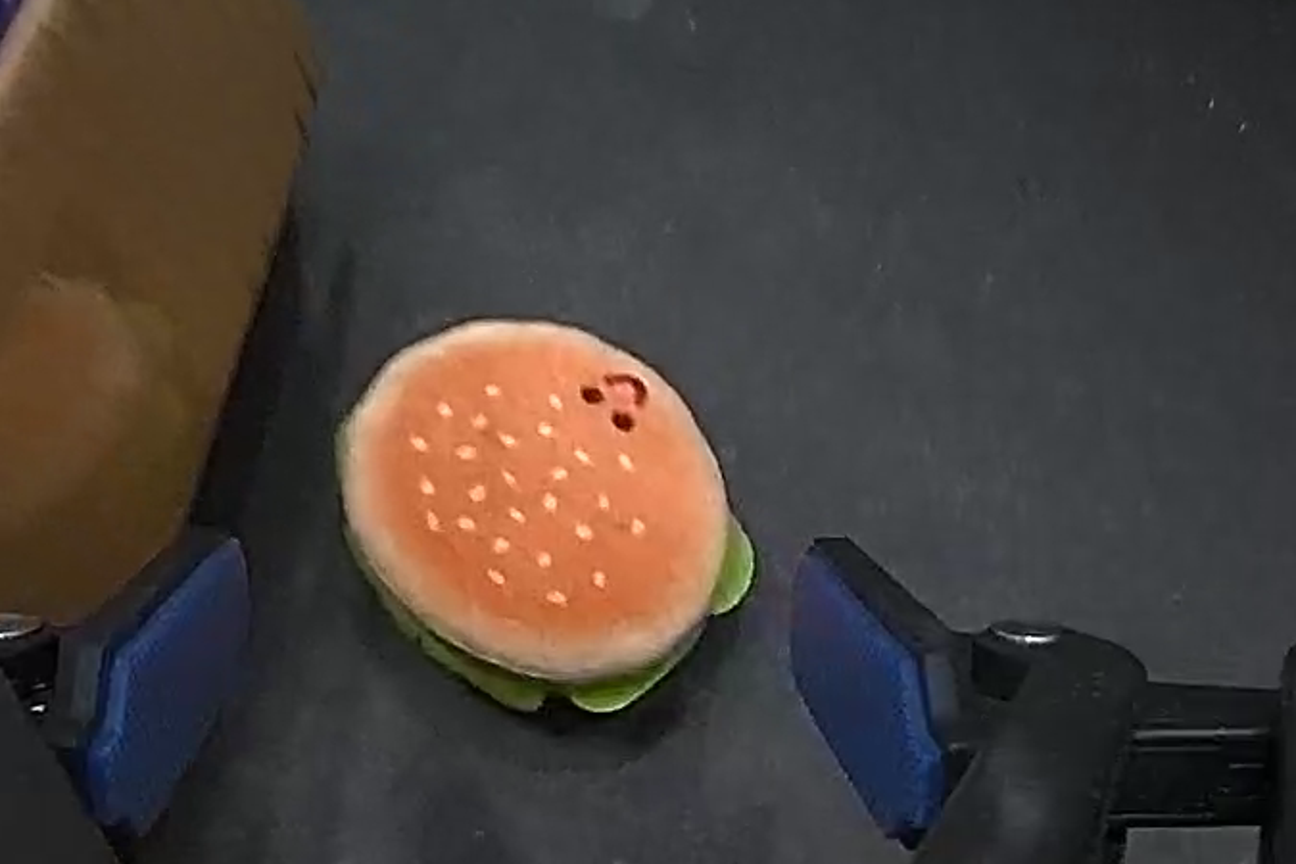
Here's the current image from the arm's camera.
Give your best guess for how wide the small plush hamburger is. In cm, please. 5.9 centimeters.
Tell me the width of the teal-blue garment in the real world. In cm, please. I'd need a view that shows the teal-blue garment, and this one doesn't.
